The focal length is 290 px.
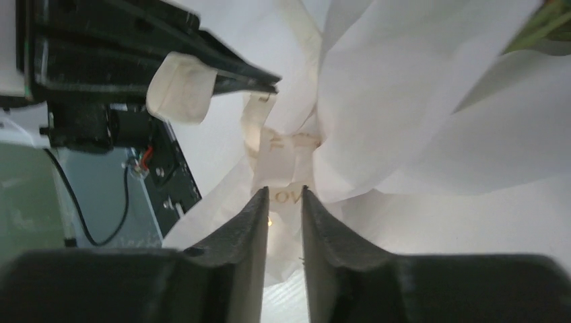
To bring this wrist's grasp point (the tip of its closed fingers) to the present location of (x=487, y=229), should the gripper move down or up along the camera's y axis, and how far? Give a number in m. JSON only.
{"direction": "down", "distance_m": 0.032}

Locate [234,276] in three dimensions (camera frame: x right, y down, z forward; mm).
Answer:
(-11, 24, 61)

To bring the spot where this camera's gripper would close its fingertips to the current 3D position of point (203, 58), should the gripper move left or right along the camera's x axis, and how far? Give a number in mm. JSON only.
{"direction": "left", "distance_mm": 46}

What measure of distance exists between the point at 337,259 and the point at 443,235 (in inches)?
7.71

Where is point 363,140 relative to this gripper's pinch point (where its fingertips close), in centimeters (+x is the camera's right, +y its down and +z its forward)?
(4.2, -2.8, 0.8)

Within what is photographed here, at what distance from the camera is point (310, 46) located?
30.4cm

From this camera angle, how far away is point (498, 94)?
0.667 ft

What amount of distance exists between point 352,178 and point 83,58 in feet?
0.496

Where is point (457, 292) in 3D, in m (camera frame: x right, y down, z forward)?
(0.018, 0.014, 0.030)

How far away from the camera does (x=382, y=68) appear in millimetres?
161

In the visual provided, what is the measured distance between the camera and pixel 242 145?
14.41 inches

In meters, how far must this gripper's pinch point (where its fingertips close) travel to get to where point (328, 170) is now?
0.041

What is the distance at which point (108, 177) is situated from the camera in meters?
0.604

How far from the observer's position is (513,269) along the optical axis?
1.25 inches

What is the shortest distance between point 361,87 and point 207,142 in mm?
291

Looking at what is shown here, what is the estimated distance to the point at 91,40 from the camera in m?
0.141

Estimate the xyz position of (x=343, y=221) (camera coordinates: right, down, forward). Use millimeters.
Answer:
(53, 57, 278)

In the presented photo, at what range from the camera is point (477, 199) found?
211 mm

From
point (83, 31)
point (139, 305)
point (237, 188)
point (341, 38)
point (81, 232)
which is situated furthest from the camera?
point (81, 232)

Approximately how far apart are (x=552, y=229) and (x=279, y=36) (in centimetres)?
29.7

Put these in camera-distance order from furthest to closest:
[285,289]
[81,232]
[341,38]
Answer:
[81,232] → [285,289] → [341,38]

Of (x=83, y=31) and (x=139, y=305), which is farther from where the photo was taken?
(x=83, y=31)

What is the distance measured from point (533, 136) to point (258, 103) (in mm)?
185

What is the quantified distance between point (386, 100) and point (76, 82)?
6.20 inches

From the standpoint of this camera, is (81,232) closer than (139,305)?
No

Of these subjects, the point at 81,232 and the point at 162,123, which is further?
the point at 81,232

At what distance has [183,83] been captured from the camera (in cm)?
15.4
